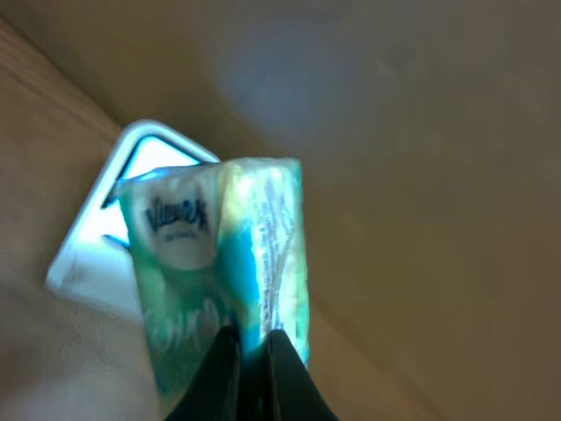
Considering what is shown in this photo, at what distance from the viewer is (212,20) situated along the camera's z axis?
0.259 metres

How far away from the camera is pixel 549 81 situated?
0.207 m

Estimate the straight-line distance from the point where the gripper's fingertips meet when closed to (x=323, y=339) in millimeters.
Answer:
330

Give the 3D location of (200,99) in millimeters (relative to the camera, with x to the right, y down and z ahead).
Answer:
(-66, -91, 309)

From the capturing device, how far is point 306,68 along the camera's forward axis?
25.6 centimetres

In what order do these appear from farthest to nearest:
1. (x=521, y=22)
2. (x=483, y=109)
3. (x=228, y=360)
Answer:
(x=483, y=109), (x=521, y=22), (x=228, y=360)

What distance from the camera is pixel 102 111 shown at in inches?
13.70

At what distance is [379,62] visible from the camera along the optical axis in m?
0.234

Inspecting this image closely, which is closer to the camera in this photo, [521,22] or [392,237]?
[521,22]

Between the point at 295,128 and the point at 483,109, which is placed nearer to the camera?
the point at 483,109

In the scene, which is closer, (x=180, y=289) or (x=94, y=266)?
(x=180, y=289)

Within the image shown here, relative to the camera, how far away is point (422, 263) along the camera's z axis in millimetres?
332

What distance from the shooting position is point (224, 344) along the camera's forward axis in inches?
3.14

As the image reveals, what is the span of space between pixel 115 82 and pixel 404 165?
26.1 cm

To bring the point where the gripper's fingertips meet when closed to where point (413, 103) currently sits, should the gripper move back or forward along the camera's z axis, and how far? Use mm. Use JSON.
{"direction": "forward", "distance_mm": 149}

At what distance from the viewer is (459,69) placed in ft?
0.721

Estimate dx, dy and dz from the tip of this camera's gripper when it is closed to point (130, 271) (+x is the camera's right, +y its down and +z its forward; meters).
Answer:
(-0.096, 0.007, 0.153)

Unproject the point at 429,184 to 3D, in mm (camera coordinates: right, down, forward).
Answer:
(107, -19, 277)

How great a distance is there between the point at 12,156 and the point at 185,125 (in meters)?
0.139

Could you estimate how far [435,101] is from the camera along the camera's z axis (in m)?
0.237

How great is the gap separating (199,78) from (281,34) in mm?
82

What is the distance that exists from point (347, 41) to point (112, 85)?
222 mm

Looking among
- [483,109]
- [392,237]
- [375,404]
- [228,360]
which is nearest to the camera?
[228,360]

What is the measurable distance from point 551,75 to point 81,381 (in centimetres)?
34.8

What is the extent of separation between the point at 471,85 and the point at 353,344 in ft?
0.993

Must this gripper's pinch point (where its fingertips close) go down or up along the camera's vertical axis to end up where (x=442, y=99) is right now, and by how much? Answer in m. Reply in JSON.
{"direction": "up", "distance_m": 0.102}

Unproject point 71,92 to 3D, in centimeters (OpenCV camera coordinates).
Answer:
(-19.1, -10.8, 33.6)
